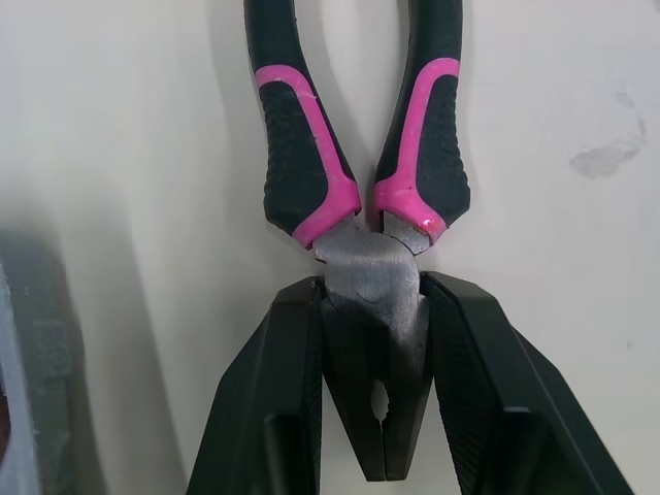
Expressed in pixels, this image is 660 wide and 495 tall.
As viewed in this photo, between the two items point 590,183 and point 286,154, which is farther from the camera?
point 590,183

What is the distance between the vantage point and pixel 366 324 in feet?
0.279

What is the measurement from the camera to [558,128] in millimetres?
112

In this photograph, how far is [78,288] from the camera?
0.329ft

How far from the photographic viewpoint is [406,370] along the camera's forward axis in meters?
0.084

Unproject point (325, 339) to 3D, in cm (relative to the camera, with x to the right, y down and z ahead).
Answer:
(-0.1, 1.9, 8.5)

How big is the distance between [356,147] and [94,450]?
0.323 ft

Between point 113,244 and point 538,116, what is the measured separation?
0.121 meters

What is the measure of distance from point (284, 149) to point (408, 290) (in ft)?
0.135

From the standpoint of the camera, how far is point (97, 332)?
0.324 ft

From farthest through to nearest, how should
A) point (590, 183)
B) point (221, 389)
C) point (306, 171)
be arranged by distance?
point (590, 183), point (306, 171), point (221, 389)

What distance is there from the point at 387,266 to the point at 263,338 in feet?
0.102

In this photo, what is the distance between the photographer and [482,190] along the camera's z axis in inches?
4.26

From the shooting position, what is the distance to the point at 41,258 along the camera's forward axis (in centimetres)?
10.1

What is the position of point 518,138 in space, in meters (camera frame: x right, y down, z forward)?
(0.052, -0.031, 0.111)

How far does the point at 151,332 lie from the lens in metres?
0.100

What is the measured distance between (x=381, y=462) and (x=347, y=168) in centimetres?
6.5

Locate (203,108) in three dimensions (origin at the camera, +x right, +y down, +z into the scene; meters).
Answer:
(-0.035, -0.039, 0.111)

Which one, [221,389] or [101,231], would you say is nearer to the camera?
[221,389]

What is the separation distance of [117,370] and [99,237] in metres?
0.034

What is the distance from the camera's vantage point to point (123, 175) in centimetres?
10.7

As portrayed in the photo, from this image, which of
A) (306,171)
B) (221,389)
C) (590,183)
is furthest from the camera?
(590,183)

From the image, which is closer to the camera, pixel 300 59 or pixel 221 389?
pixel 221 389
